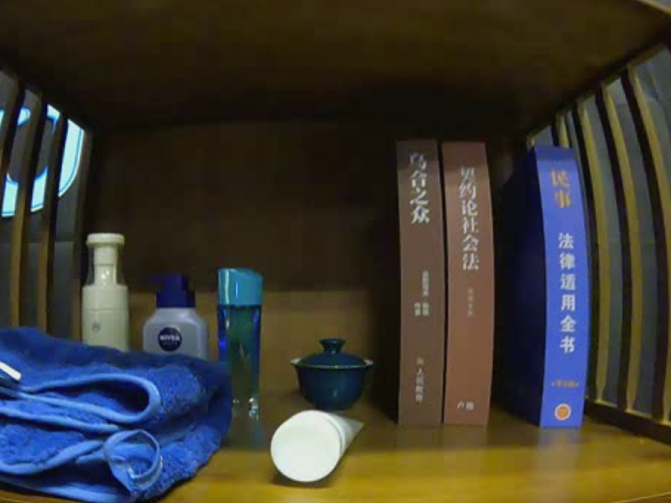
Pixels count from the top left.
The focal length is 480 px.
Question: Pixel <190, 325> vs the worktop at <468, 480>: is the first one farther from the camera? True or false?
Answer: true

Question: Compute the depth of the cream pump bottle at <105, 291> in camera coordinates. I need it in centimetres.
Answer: 41.7 cm

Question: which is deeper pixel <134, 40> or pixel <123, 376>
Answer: pixel <134, 40>

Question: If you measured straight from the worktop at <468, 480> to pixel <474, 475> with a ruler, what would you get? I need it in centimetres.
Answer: 0.8 cm

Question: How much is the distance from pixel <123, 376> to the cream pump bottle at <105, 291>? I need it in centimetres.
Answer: 21.8 cm

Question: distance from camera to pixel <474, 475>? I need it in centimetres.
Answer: 24.0 cm

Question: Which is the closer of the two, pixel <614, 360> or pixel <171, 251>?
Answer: pixel <614, 360>

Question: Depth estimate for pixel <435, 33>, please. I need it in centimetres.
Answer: 39.7 cm

